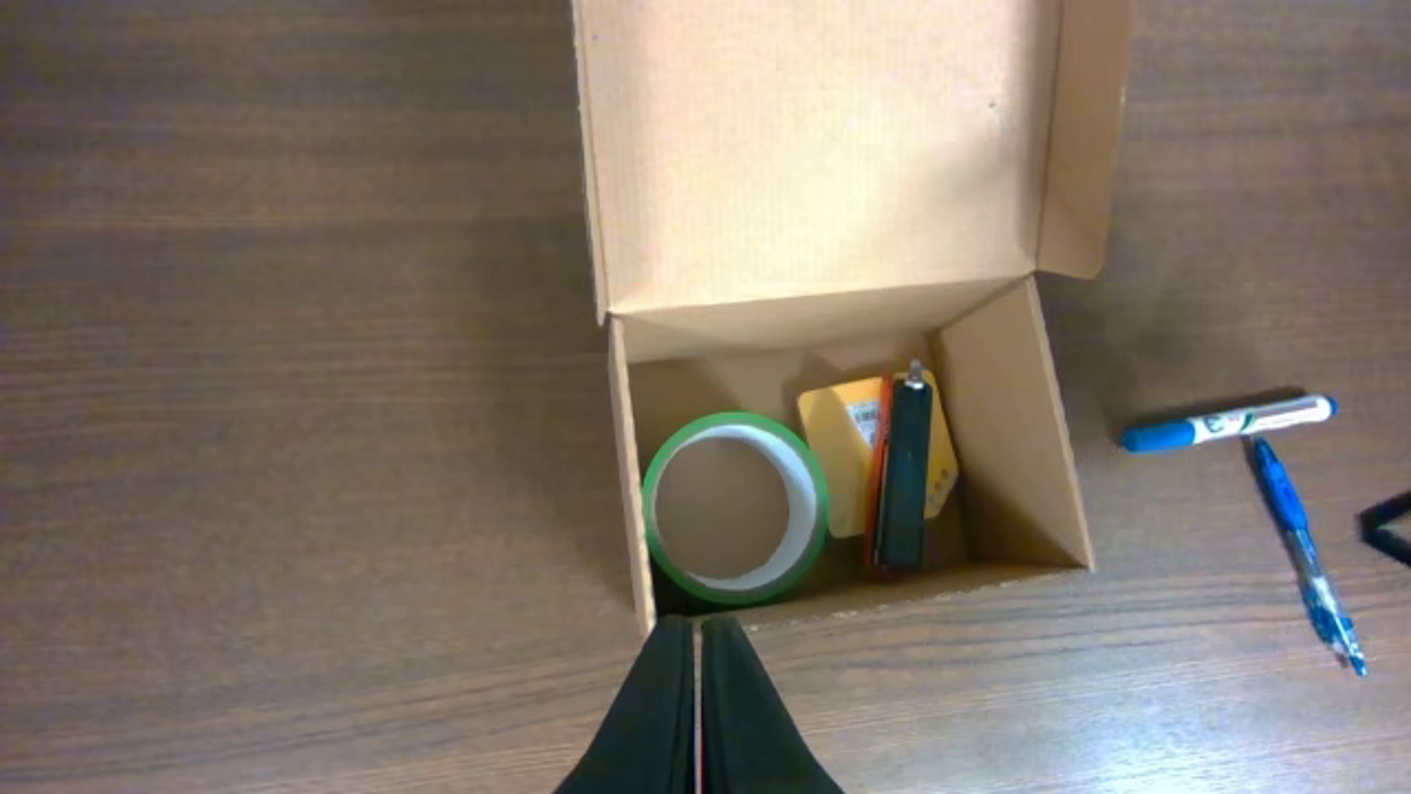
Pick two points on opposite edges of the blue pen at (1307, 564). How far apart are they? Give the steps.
Physical span ≈ 14.2 cm
Opposite edges: (1254, 440), (1351, 667)
Apparent span = sqrt((1351 - 1254)^2 + (667 - 440)^2) = 247 px
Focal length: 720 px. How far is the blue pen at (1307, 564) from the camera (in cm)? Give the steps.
Distance from the camera = focal length * physical span / apparent span = 720 * 14.2 / 247 = 41.4 cm
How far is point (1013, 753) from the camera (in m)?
0.384
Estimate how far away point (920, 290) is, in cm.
31.7
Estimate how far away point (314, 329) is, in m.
0.377
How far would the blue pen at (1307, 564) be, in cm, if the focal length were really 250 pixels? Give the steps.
Distance from the camera = focal length * physical span / apparent span = 250 * 14.2 / 247 = 14.4 cm
